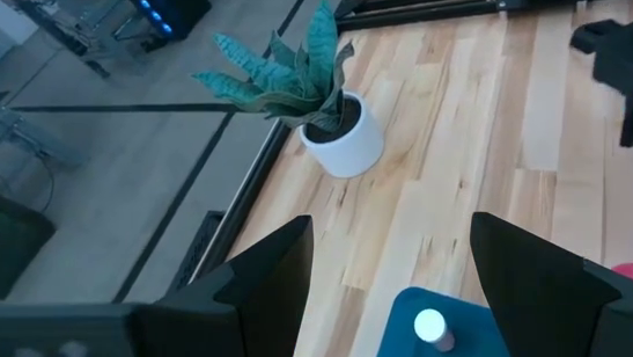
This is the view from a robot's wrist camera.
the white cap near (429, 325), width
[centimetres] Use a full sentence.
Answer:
For the white cap near (429, 325), the width is 2.6 centimeters.
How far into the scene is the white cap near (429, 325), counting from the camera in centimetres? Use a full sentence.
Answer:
From the lens, the white cap near (429, 325) is about 31.7 centimeters away.
